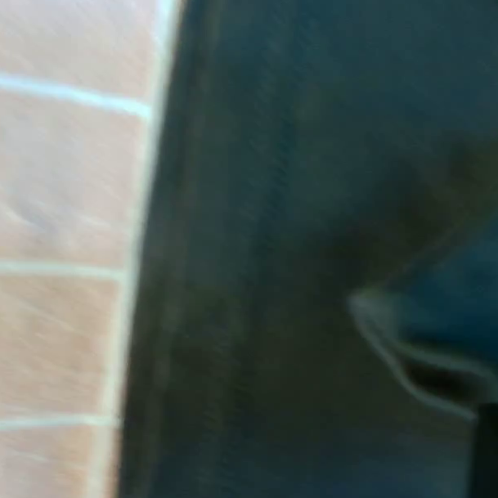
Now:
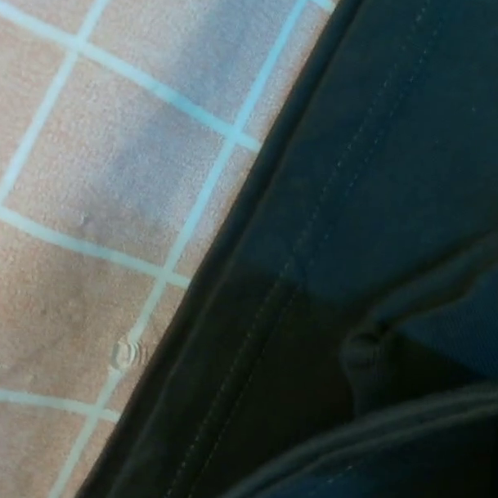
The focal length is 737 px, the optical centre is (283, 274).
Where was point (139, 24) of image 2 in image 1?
out of view
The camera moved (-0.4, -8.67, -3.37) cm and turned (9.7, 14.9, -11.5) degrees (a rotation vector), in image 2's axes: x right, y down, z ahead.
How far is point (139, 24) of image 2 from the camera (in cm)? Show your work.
Same point in image 1: out of view, so can't triangulate
Depth ≈ 17.1 cm
